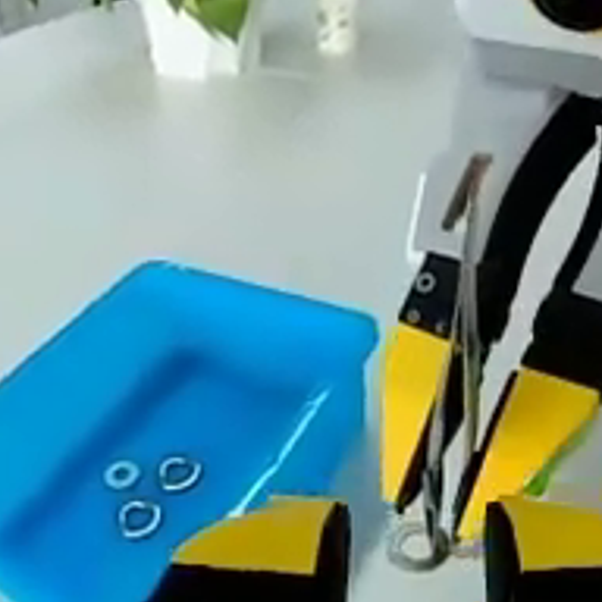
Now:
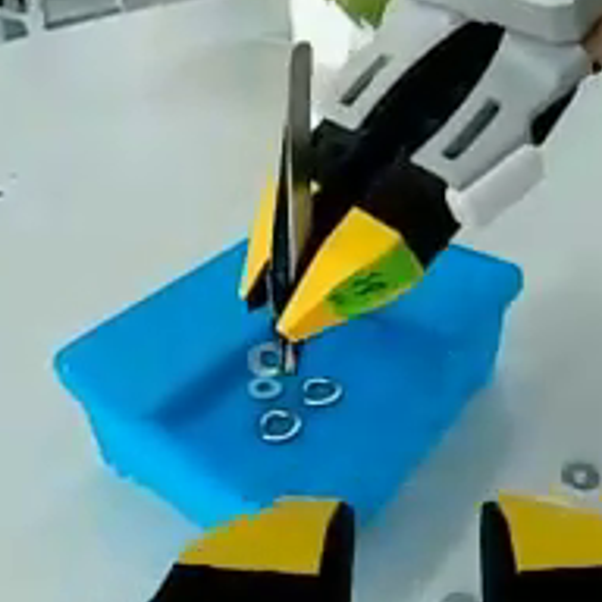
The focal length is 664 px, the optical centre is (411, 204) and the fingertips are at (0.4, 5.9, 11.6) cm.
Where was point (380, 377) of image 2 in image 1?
[239, 450]
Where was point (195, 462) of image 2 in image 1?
[55, 568]
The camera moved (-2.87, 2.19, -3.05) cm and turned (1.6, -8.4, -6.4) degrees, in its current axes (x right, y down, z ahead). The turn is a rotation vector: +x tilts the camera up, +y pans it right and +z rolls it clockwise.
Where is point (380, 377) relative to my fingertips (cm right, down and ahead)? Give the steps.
In image 1: (239, 450)
Lens distortion: too large to triangulate
Depth: about 29.5 cm
Right of the camera: about -1.4 cm
Down from the camera: about 7.9 cm
From the fingertips = (right, down, depth) - fingertips = (-1.4, 7.9, 29.5) - (0.4, 5.9, 11.6) = (-1.8, 2.0, 17.9) cm
Would closing now pinch that exact spot? no
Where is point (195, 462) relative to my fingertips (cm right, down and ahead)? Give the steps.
In image 1: (55, 568)
Lens distortion: too large to triangulate
Depth: about 17.9 cm
Right of the camera: about -6.4 cm
Down from the camera: about 7.7 cm
From the fingertips = (right, down, depth) - fingertips = (-6.4, 7.7, 17.9) - (0.4, 5.9, 11.6) = (-6.8, 1.8, 6.3) cm
Would closing now pinch that exact spot? no
